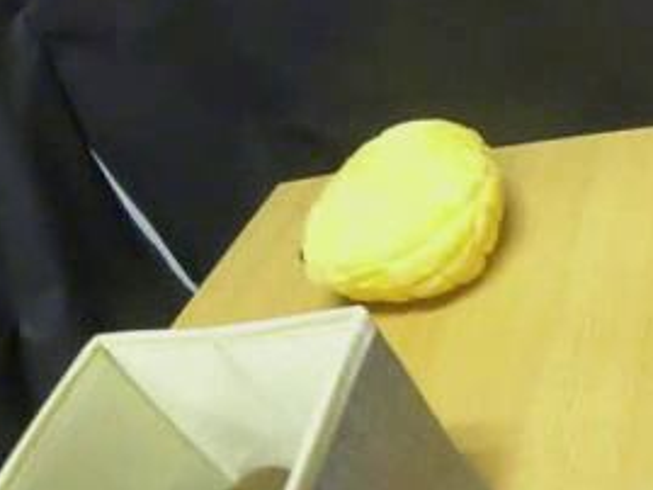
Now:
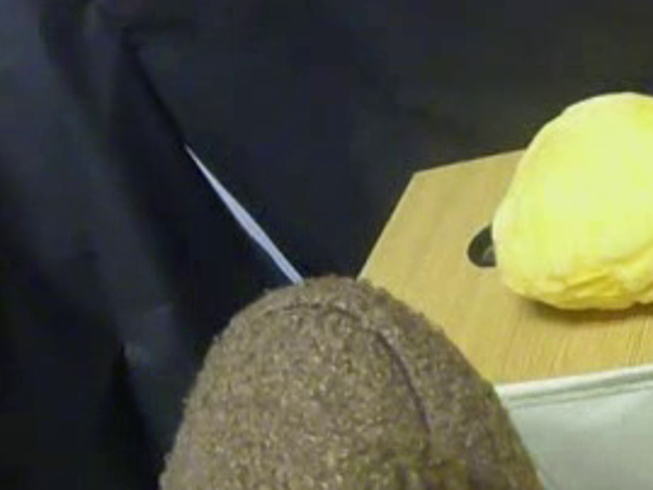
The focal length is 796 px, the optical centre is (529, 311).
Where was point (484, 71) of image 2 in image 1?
[350, 96]
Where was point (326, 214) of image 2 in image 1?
[205, 217]
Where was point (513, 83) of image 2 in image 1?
[374, 108]
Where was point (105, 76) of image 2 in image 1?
[25, 79]
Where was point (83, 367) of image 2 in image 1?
out of view
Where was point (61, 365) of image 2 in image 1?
out of view
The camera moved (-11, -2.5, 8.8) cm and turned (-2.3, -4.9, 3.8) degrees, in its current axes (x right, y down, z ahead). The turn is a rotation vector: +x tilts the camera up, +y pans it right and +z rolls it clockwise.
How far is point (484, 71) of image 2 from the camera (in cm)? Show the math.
Same point in image 1: (350, 96)
Lens distortion: too large to triangulate
Estimated depth ≈ 81.1 cm
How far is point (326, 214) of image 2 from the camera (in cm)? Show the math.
Same point in image 1: (205, 217)
Lens distortion: too large to triangulate
Estimated depth ≈ 105.0 cm
